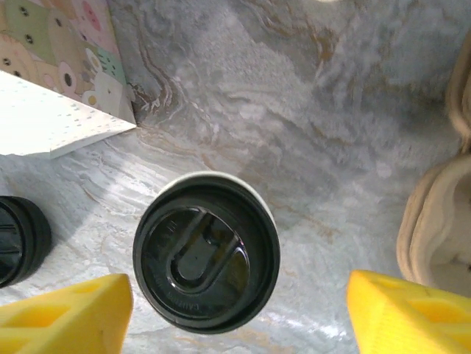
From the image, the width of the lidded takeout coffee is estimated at 3.4 in.
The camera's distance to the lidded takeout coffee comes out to 6.0 in.
